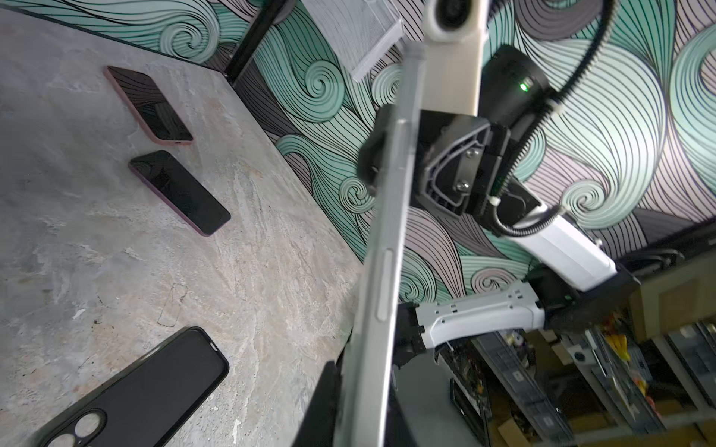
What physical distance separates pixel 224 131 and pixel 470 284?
0.761 m

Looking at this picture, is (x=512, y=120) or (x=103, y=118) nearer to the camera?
(x=512, y=120)

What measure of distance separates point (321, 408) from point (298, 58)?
0.820 m

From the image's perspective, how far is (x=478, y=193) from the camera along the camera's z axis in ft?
0.658

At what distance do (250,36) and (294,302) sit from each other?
703mm

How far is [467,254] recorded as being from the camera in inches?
28.46

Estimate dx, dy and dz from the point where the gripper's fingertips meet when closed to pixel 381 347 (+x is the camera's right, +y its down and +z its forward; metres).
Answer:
(0.008, -0.022, -0.028)

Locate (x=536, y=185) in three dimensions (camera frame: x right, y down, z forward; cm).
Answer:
(45.4, -10.4, 61.6)

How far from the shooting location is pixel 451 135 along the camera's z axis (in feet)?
0.494

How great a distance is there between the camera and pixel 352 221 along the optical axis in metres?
0.797

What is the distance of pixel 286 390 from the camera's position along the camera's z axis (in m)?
0.372

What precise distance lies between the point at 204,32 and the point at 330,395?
833mm

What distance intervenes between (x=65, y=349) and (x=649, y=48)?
99.1 centimetres

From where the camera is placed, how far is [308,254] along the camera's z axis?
22.65 inches

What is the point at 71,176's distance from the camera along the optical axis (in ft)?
1.011

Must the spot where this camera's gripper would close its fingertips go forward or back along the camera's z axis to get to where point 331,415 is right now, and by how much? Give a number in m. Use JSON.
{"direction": "back", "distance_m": 0.026}

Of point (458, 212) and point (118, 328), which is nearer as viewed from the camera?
point (458, 212)

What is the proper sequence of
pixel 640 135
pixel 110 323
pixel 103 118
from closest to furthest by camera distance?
pixel 110 323, pixel 103 118, pixel 640 135

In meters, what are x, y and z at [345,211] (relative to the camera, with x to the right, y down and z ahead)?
(-0.023, -0.055, 0.794)

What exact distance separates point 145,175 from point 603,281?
2.218 feet

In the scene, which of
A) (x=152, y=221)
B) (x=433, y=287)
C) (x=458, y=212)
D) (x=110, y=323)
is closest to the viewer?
(x=458, y=212)

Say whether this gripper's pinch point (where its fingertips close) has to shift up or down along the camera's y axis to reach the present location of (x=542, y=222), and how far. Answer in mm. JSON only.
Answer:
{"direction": "up", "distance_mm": 59}

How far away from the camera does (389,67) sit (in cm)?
64.5

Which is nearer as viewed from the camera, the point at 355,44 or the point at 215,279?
the point at 215,279

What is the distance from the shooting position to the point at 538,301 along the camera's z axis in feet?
1.303

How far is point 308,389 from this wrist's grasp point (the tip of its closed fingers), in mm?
365

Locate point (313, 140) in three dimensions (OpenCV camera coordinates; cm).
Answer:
(-12.0, -25.5, 76.1)
